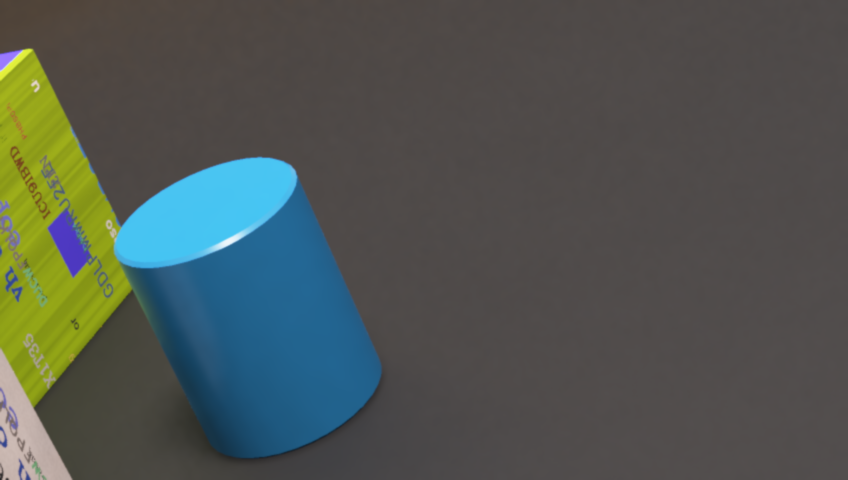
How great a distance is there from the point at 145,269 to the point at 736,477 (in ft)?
0.58

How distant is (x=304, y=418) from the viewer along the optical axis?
2.010 feet

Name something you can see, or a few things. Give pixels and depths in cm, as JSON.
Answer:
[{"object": "cylinder", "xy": [250, 307], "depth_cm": 59.5}]

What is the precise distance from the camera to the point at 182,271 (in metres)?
0.59

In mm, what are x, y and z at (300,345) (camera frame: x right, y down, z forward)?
(-36, 30, 605)

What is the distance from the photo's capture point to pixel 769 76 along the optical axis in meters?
0.72

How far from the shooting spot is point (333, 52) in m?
0.89

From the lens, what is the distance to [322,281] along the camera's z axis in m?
0.61

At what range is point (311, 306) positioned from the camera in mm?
605

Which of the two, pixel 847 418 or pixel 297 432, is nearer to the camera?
pixel 847 418

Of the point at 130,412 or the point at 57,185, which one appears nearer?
the point at 130,412

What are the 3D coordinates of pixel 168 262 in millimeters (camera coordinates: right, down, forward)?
(-72, 6, 589)

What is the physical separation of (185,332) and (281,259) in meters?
0.04

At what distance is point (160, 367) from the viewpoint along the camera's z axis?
2.279ft

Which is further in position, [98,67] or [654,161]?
[98,67]

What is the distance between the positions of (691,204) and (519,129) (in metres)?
0.11

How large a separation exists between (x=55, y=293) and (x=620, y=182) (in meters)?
0.20

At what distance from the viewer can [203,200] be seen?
61.6 cm
